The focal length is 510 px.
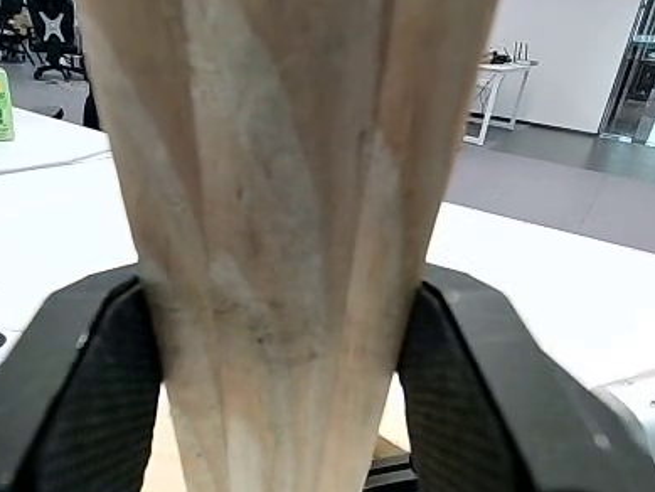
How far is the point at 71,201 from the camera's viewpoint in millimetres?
643

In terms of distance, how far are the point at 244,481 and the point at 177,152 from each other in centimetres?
6.2

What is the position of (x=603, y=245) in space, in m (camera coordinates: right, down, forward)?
(0.352, -0.002, 0.702)

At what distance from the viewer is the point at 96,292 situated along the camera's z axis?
0.230ft

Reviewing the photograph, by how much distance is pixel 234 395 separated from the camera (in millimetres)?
81

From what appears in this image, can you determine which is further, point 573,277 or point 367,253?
point 573,277

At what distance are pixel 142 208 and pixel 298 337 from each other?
2.9 centimetres

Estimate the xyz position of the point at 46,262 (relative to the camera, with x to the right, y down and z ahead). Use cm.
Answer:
(-28.6, 1.7, 49.1)

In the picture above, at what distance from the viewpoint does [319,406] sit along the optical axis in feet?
0.271

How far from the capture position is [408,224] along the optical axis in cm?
6.9

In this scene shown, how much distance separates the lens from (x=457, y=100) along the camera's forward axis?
0.202 ft

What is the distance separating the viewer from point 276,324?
0.235ft

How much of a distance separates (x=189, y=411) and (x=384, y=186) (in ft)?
0.172

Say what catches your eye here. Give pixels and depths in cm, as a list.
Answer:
- leaning leg (285, 135): 5.8 cm

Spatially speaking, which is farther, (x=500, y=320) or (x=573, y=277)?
(x=573, y=277)

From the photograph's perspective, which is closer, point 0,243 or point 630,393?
point 630,393

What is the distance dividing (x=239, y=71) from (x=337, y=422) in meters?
0.059

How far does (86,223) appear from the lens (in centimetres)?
58.8
